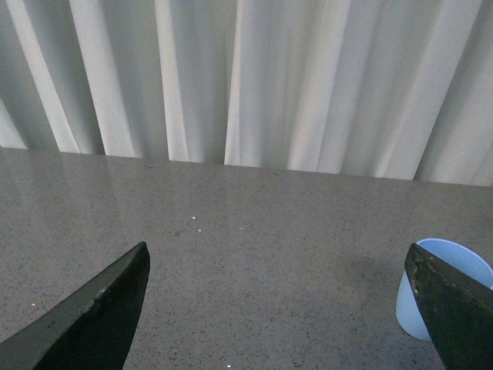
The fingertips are 10 inches off the table.
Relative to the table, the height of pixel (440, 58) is 10 inches.
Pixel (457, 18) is 12 inches above the table.
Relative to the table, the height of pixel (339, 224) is 0 inches.
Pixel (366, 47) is 10 inches above the table.
